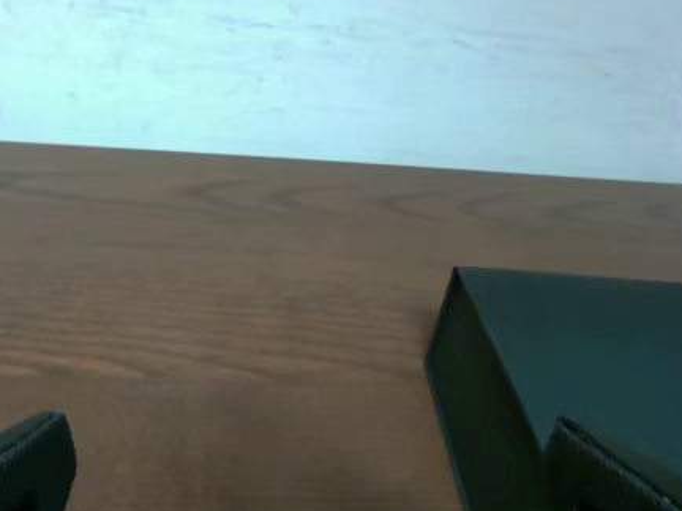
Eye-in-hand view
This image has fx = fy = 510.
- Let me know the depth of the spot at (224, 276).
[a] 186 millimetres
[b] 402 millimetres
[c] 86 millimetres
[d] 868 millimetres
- [b] 402 millimetres
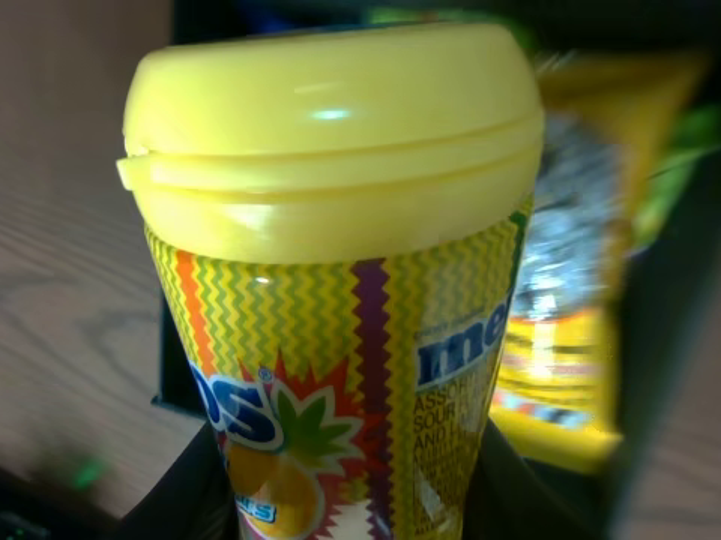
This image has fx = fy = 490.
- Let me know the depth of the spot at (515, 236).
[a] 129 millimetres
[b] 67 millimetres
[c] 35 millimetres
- [b] 67 millimetres
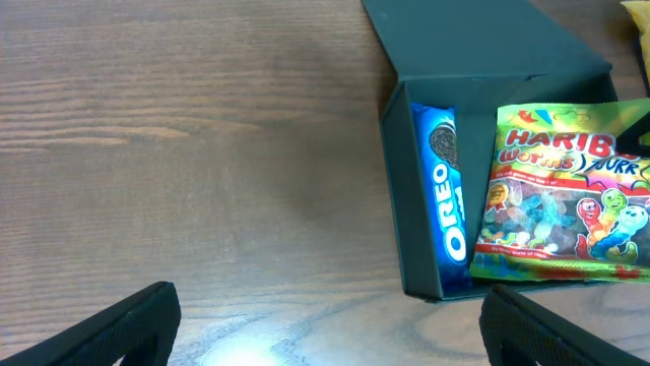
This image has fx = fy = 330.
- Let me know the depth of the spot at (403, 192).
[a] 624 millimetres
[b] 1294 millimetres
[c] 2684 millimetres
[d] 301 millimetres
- [d] 301 millimetres
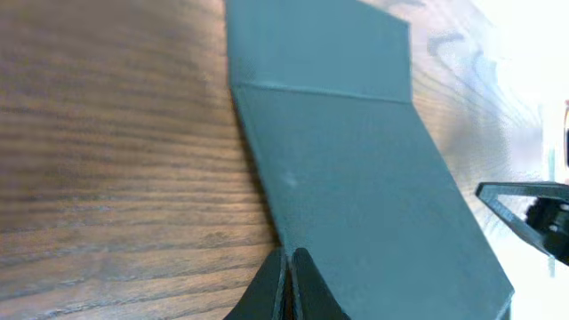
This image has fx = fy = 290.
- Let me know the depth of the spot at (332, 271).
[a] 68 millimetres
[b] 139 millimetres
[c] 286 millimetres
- [b] 139 millimetres
